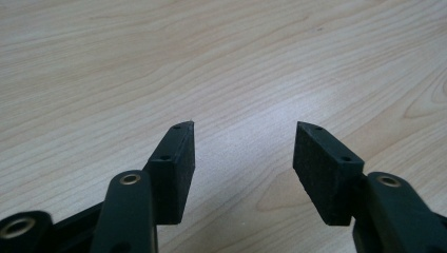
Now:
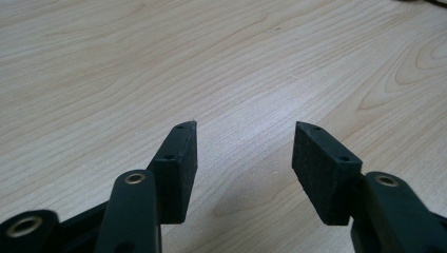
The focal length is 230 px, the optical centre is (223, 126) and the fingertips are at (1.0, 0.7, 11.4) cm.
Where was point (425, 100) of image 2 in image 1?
out of view
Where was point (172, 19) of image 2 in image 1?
[213, 11]
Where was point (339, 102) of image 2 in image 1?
[383, 109]
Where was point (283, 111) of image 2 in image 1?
[325, 112]
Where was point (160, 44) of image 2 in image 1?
[202, 36]
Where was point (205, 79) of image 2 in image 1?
[246, 74]
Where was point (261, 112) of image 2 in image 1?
[304, 111]
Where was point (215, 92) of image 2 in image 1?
[257, 87]
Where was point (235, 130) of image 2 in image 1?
[277, 127]
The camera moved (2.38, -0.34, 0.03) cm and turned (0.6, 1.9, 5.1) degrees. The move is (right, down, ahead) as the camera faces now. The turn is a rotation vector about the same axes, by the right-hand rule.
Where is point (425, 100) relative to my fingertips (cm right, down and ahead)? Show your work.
Match in image 1: out of view, so can't triangulate
Depth by eye ≈ 17.3 cm
Right of the camera ≈ 15.4 cm
Down from the camera ≈ -2.0 cm
From the fingertips = (right, down, depth) − fingertips = (15.4, -2.0, 17.3) − (1.0, 0.7, 11.4) = (14.4, -2.7, 5.9) cm
If I closed now, would that point be between the fingertips? no
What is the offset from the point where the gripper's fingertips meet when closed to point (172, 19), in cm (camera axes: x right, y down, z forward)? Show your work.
Match in image 1: (213, 11)
Lens distortion: small
With the camera's turn undone = (213, 11) rotated by (-0.6, -1.9, -5.1) degrees = (195, 15)
Parallax in x = 195 − 172 = 23 px
Pixels from centre = 195 − 223 = -28 px
Depth = (focal length × move right − pixels from centre × move ahead) / parallax = (230 × 2.38 − (-28) × 0.03) / 23 = (547.4 − (-0.84)) / 23 = 548.24 / 23 = 23.8 cm
Right of the camera ≈ -5.4 cm
Down from the camera ≈ -11.2 cm
From the fingertips = (right, down, depth) − fingertips = (-5.4, -11.2, 23.8) − (1.0, 0.7, 11.4) = (-6.4, -11.9, 12.4) cm
If I closed now, would that point be between the fingertips? no
